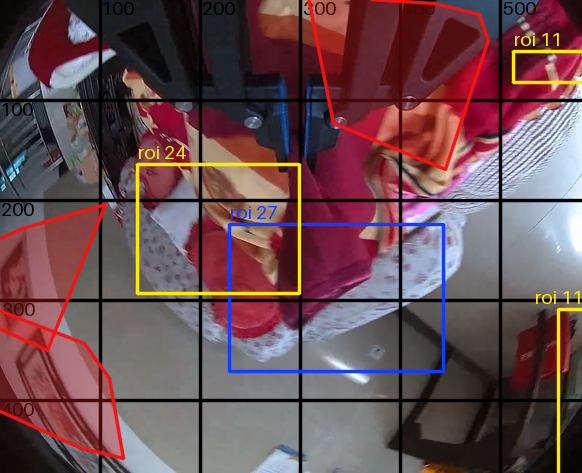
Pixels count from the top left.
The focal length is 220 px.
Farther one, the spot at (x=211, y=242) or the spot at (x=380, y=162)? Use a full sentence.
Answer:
Looking at the spot at (x=211, y=242) and the spot at (x=380, y=162), the one further back is the spot at (x=211, y=242).
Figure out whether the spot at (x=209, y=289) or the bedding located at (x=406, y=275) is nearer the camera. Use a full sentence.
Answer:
Between the bedding located at (x=406, y=275) and the spot at (x=209, y=289), the lens is nearest to the bedding located at (x=406, y=275).
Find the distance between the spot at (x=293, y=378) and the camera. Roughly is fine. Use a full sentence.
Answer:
In camera coordinates, the spot at (x=293, y=378) has a depth of 95 cm.
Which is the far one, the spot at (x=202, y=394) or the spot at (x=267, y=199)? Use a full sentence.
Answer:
Of the spot at (x=202, y=394) and the spot at (x=267, y=199), the more remote from the camera is the spot at (x=202, y=394).
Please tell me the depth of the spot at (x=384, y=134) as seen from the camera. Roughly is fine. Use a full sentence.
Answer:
In this image, the depth of the spot at (x=384, y=134) is roughly 20 cm.
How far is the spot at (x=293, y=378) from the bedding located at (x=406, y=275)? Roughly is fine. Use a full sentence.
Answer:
The spot at (x=293, y=378) and the bedding located at (x=406, y=275) sit about 95 cm from each other.
